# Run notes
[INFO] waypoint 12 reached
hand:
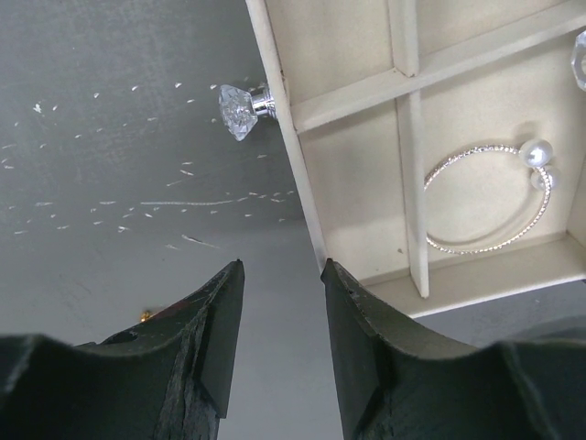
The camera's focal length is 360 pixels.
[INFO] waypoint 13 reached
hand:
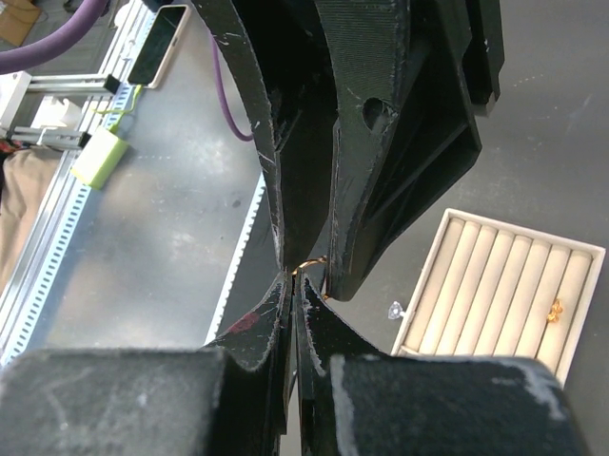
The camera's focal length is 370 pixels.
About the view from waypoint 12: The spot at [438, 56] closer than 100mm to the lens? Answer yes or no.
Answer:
No
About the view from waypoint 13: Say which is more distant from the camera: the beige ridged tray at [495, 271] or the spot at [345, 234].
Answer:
beige ridged tray at [495, 271]
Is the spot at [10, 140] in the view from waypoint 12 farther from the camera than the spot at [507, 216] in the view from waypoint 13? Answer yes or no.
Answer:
No
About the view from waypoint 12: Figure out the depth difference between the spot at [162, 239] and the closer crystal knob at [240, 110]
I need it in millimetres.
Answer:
34
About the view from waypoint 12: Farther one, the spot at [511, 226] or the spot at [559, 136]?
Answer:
spot at [511, 226]
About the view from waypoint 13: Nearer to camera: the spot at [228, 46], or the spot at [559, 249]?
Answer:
spot at [228, 46]
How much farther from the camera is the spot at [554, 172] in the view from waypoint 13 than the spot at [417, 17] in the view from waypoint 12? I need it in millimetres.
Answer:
238
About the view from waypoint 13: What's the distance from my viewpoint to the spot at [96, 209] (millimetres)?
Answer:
619
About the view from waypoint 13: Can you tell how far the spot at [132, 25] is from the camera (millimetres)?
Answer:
730
